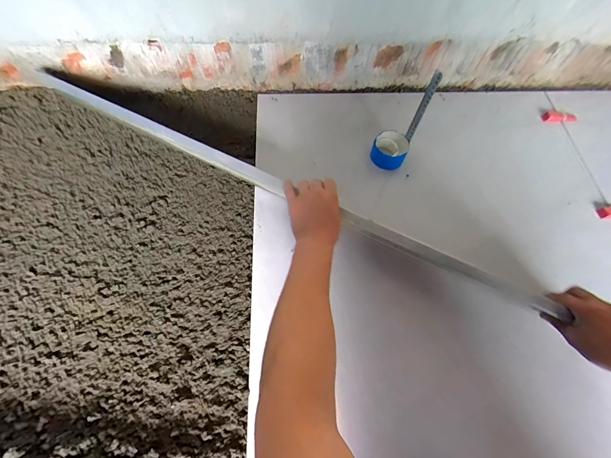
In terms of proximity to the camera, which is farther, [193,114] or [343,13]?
[193,114]

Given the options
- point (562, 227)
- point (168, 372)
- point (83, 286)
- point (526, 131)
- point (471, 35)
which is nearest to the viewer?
point (168, 372)

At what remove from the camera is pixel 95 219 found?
23.01 inches

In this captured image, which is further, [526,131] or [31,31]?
[526,131]

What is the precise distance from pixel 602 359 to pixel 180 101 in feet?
3.010

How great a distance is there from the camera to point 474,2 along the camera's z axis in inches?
21.19

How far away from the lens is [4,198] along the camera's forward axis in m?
0.600

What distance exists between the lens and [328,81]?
72.4 cm

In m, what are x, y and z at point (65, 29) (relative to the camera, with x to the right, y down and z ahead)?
(-0.462, -0.384, 0.566)

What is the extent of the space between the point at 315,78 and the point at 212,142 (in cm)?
29.5

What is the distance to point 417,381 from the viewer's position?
0.514 metres

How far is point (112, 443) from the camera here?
0.412 metres

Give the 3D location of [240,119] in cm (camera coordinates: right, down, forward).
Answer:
(-15.5, -26.0, 69.9)

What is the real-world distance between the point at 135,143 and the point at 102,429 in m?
0.546

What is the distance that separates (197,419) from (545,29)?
93.7 cm

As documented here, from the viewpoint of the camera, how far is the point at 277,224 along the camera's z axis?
1.883 feet

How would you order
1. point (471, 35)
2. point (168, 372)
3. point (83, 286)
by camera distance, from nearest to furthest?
point (168, 372) → point (83, 286) → point (471, 35)

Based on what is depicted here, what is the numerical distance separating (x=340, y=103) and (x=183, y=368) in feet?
2.203

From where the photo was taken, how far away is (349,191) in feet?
2.248

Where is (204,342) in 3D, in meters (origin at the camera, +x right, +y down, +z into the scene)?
(-0.169, 0.190, 0.494)

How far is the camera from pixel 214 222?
1.925ft

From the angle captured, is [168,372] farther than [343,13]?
No

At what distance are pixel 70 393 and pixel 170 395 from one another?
0.153m
